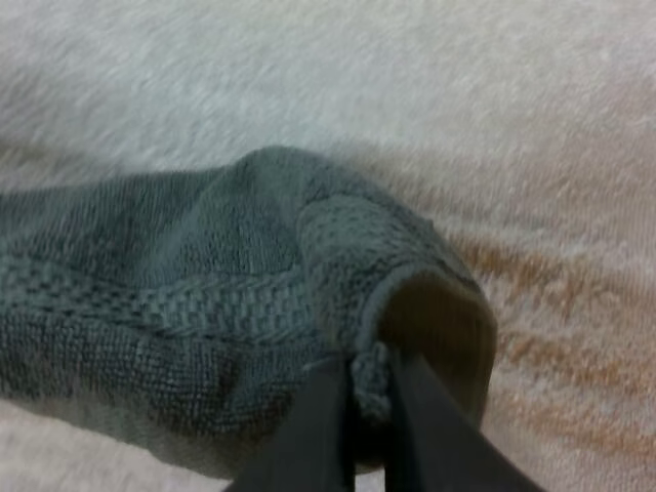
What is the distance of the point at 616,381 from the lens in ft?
1.03

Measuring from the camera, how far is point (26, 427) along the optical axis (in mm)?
372

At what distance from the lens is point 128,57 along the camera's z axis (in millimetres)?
391

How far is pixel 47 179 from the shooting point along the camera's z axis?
39.0 centimetres

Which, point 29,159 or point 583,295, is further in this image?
point 29,159

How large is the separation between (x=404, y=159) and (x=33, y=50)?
252 millimetres

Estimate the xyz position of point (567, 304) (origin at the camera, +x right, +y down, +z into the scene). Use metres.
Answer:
(0.119, 0.025, 0.323)

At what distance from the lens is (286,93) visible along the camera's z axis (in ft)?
1.21

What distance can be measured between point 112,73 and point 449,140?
0.21 meters

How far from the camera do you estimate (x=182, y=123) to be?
1.240 feet

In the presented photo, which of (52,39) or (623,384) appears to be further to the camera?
(52,39)

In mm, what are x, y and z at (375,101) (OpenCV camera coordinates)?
(23, -88, 357)

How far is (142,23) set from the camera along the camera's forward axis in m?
0.39

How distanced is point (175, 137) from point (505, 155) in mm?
193

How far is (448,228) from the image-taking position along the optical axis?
1.114 ft

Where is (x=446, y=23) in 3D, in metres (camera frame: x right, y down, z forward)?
(0.063, -0.132, 0.355)

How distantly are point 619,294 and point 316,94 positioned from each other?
7.78 inches

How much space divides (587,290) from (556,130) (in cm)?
8.7

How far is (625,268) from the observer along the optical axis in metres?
0.32

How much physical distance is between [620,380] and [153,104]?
305 mm
